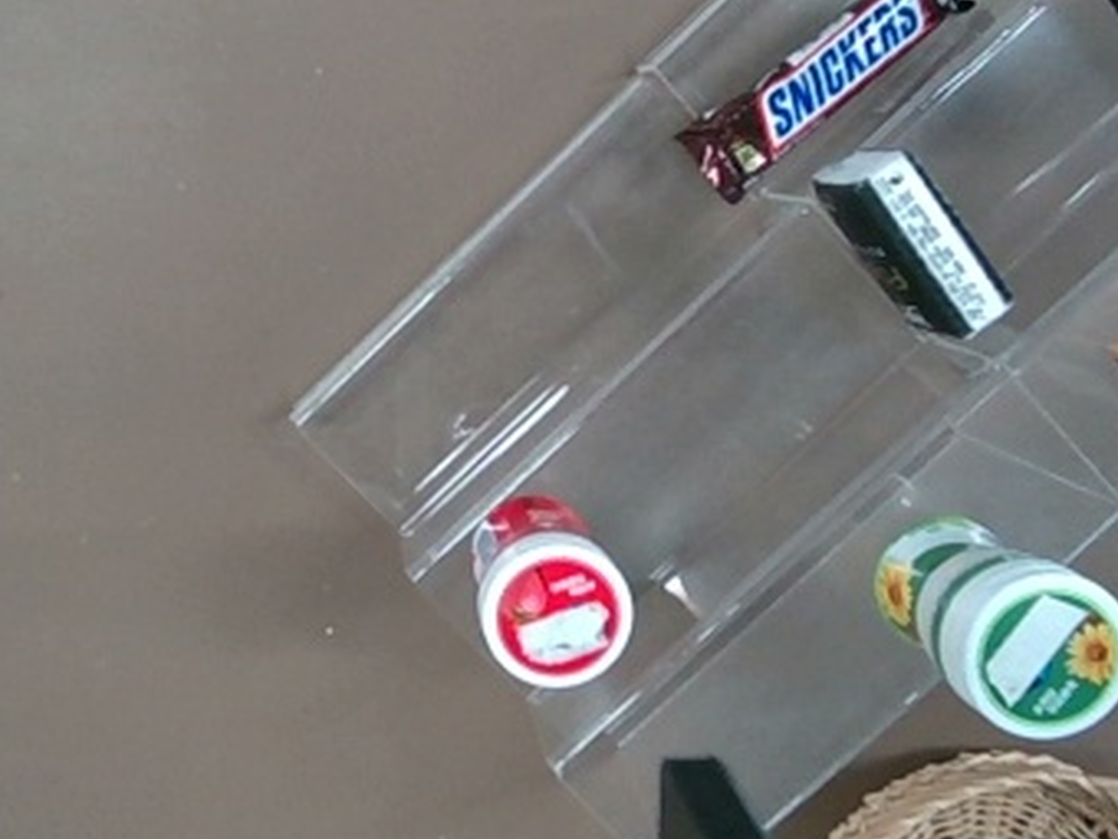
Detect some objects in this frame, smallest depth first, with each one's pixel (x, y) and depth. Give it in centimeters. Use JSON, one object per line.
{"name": "red white bottle", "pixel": [557, 610], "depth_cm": 42.7}
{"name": "small black box", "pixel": [896, 218], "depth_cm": 44.9}

